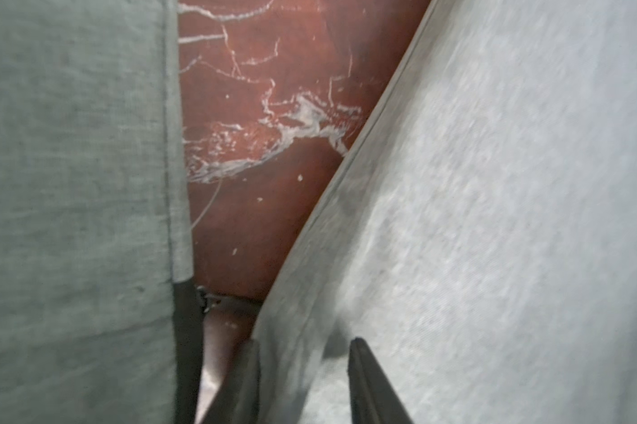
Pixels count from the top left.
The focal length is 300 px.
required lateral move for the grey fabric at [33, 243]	left
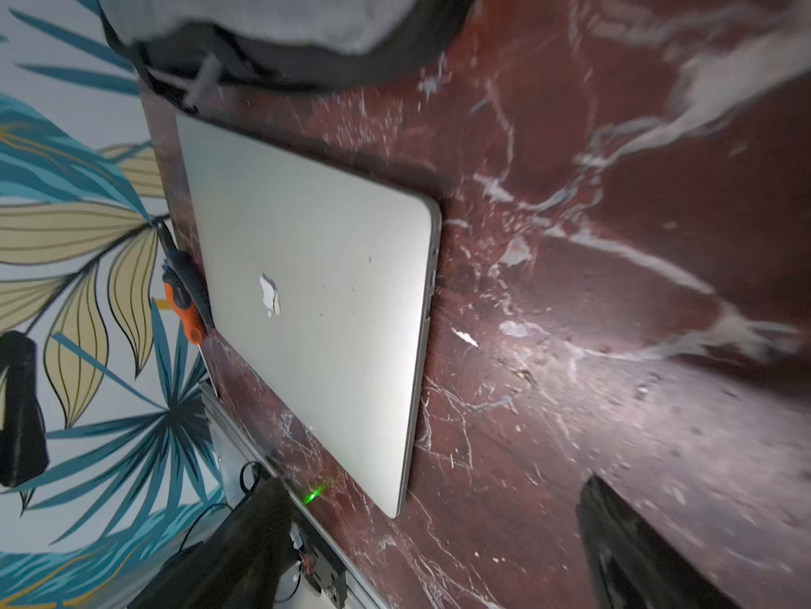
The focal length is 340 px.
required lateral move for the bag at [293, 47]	left
